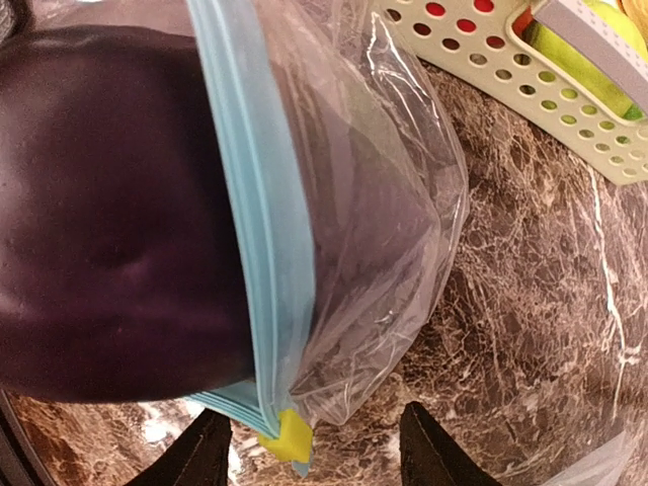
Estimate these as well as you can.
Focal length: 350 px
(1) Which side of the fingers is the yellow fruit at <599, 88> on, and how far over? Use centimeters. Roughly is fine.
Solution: right by 13 cm
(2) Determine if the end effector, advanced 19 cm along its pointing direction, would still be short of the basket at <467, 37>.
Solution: no
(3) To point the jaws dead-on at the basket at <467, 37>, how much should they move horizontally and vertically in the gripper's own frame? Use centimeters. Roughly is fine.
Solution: right by 6 cm / up by 11 cm
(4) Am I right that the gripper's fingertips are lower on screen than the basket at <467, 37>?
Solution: yes
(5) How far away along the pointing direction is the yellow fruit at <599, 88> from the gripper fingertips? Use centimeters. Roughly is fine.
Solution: 7 cm
